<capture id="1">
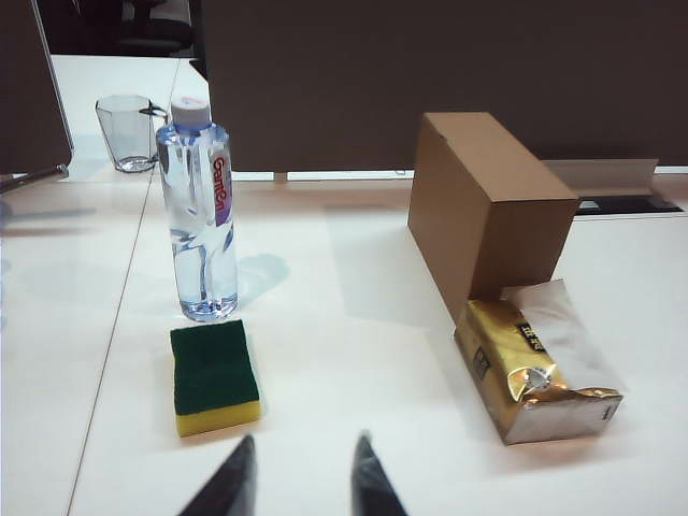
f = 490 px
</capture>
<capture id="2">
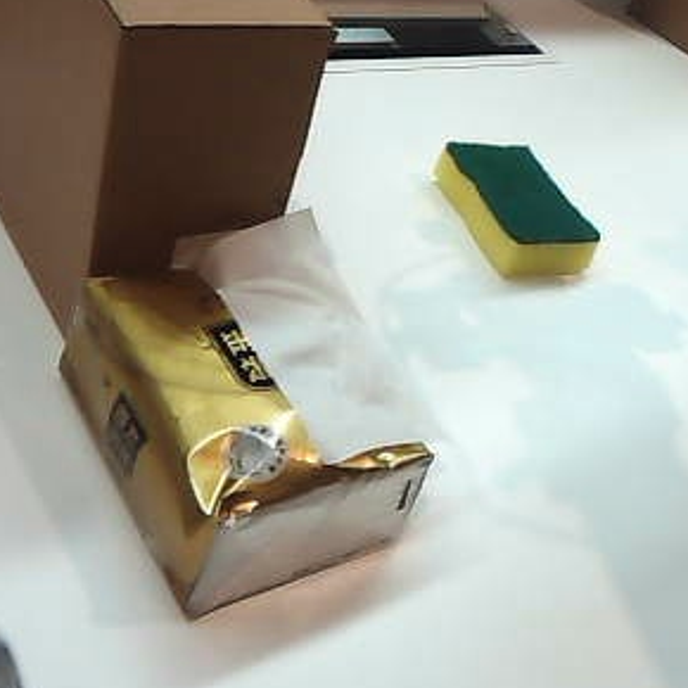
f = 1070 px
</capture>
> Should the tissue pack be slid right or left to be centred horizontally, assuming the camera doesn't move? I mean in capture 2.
Right.
